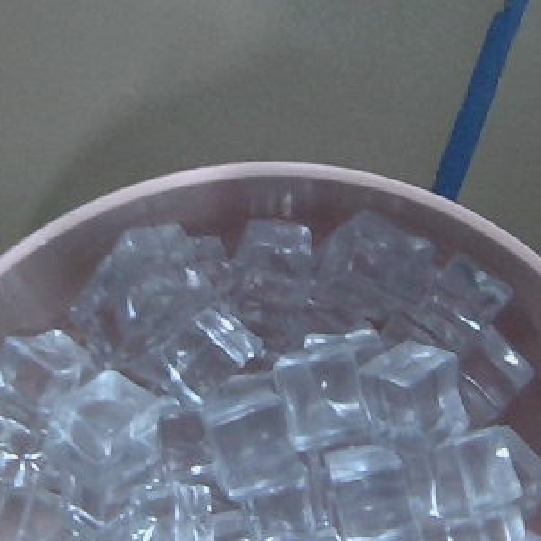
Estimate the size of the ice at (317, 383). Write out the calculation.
True size ≈ 2.7 cm
Opposite edges: (310, 348), (331, 446)
Size in the image = sqrt((331 - 310)^2 + (446 - 348)^2) = 100 px
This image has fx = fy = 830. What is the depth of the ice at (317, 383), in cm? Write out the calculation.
Distance from the camera = focal length * true size / size in the image = 830 * 2.7 / 100 = 22.4 cm
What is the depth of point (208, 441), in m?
0.231
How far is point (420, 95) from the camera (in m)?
0.294
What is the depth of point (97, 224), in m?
0.202
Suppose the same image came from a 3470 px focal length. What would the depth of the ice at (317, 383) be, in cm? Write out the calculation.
Distance from the camera = focal length * true size / size in the image = 3470 * 2.7 / 100 = 93.7 cm
